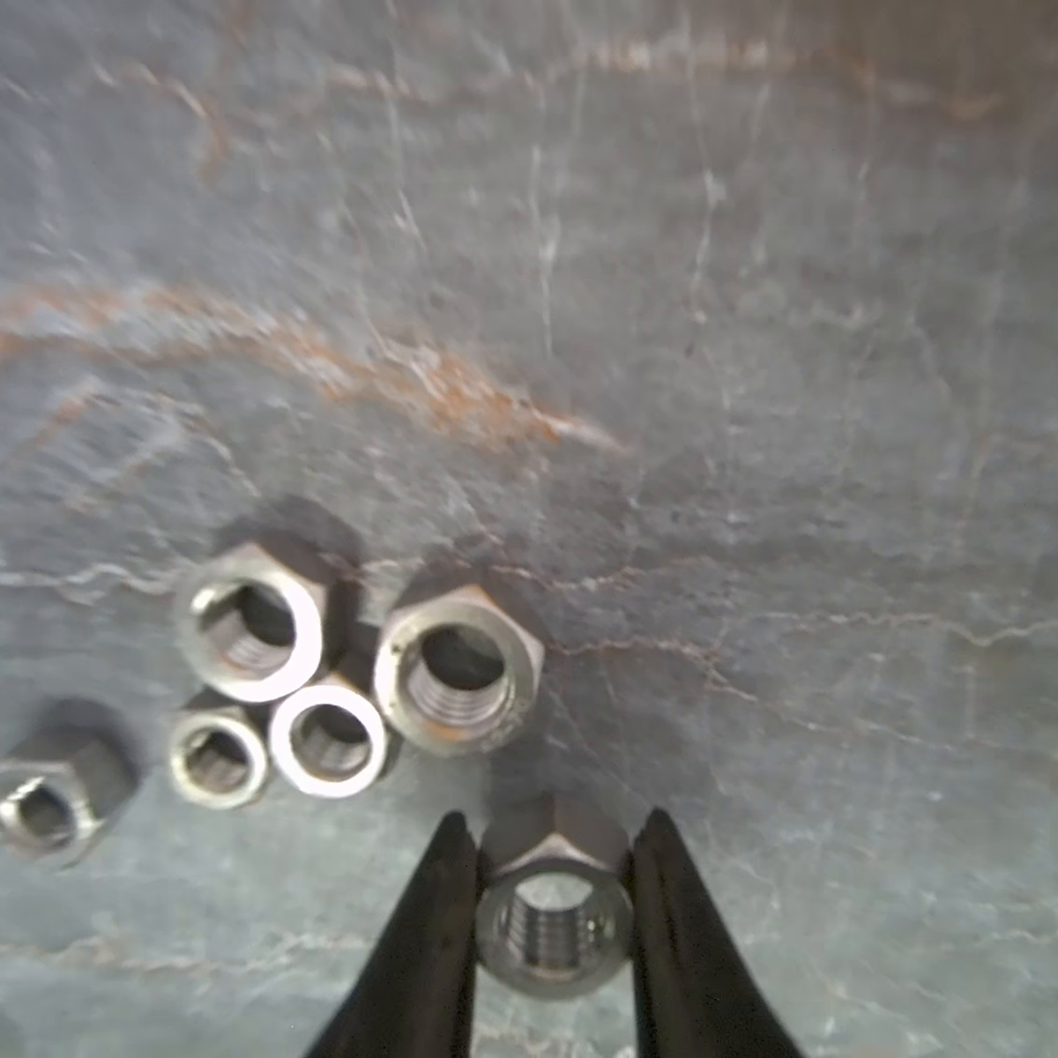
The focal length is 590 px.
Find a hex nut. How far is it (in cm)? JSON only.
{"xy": [457, 718], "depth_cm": 9.4}
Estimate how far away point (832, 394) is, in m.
0.09
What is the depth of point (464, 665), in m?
0.10
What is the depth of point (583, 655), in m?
0.10
